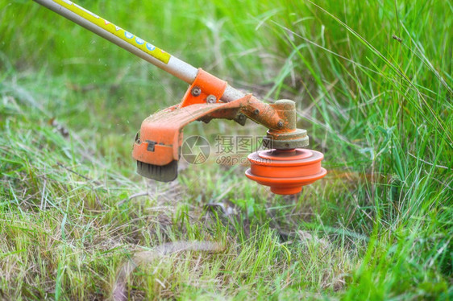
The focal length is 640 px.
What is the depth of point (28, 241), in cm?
98.1
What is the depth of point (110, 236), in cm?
104.3
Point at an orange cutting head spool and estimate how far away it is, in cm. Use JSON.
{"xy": [285, 169], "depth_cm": 100.1}
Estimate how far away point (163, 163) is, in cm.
91.6
